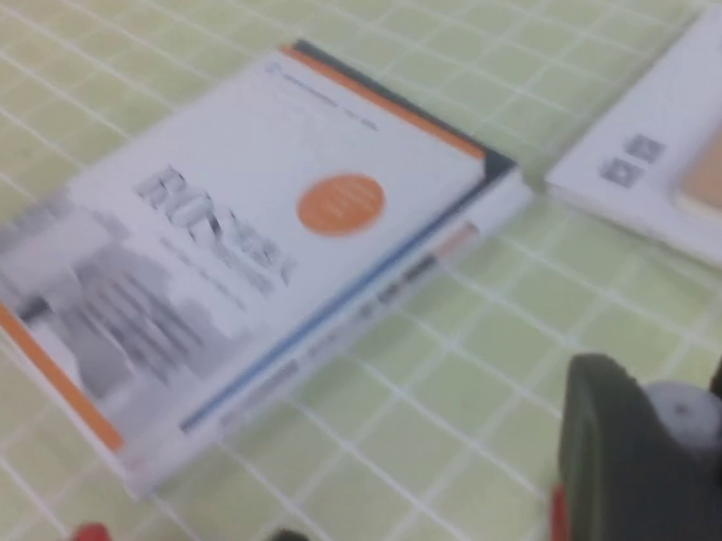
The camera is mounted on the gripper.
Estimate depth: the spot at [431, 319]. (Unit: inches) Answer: 17.3 inches from the camera.
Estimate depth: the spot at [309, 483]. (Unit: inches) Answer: 15.2 inches from the camera.
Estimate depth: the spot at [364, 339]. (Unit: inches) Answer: 17.2 inches from the camera.
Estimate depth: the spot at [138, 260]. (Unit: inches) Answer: 17.5 inches from the camera.
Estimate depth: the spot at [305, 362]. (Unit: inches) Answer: 16.8 inches from the camera.
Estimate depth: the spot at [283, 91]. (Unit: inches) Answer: 20.8 inches from the camera.
